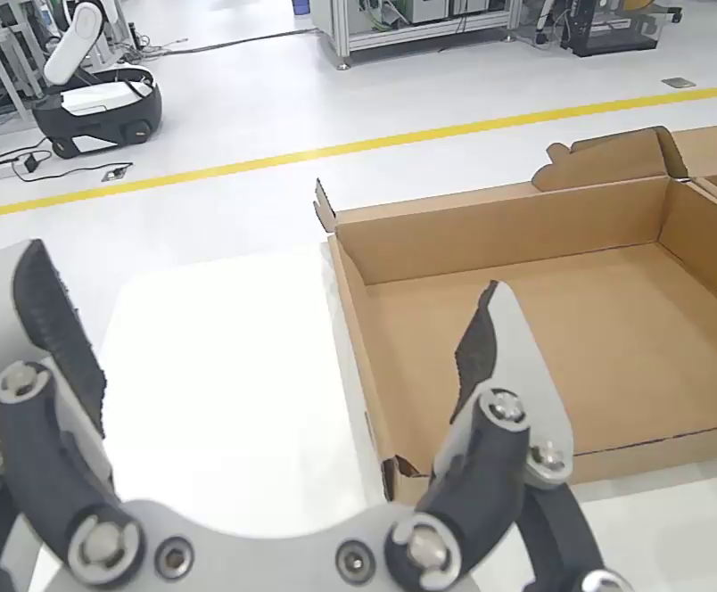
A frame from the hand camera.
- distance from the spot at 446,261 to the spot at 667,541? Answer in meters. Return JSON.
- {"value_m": 0.251}
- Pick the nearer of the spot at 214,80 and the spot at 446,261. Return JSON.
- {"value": "spot at 446,261"}
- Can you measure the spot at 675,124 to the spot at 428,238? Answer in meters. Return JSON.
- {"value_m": 2.188}
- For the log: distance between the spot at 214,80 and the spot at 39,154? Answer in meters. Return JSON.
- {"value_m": 1.323}
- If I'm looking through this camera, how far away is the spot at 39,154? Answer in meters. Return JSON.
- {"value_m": 2.206}
